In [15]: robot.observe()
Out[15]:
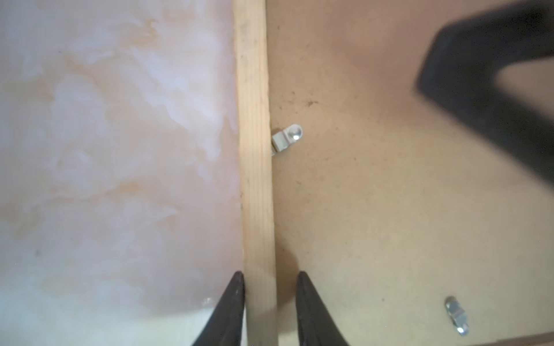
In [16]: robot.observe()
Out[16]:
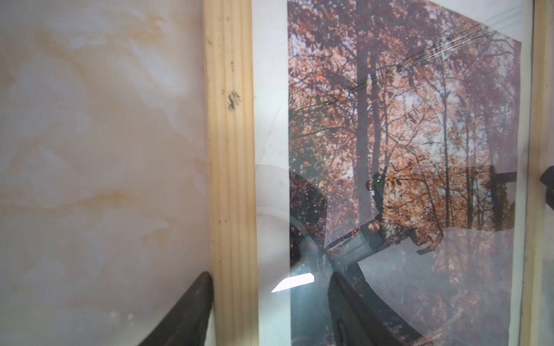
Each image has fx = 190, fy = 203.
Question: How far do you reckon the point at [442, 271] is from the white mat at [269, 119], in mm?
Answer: 184 mm

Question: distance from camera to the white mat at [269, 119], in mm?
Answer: 109 mm

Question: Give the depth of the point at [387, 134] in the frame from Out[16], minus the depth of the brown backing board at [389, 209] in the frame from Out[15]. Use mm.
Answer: 36 mm

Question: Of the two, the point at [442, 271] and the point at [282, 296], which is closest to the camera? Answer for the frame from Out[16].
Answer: the point at [282, 296]

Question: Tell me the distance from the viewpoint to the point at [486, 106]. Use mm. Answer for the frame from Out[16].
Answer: 172 mm

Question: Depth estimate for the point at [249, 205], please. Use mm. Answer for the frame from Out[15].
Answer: 85 mm

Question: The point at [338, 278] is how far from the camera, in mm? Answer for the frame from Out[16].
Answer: 86 mm

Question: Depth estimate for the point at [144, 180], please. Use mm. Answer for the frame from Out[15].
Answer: 99 mm

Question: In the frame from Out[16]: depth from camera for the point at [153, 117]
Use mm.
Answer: 90 mm

